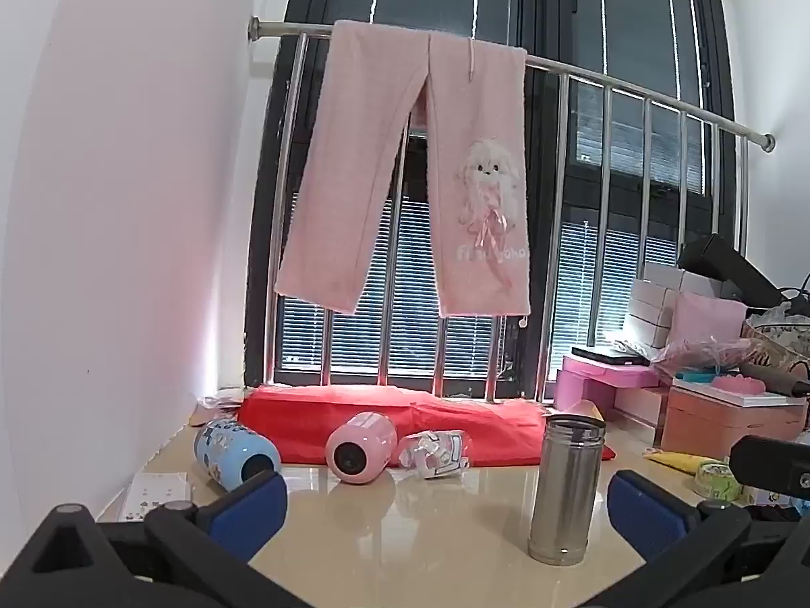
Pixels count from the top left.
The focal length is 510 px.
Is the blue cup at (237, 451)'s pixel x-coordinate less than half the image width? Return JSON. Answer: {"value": "yes"}
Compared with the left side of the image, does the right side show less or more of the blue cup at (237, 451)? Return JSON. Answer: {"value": "less"}
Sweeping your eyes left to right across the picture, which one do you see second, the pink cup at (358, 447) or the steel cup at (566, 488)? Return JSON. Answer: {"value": "the steel cup"}
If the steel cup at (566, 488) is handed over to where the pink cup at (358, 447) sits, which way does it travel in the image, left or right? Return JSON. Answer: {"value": "left"}
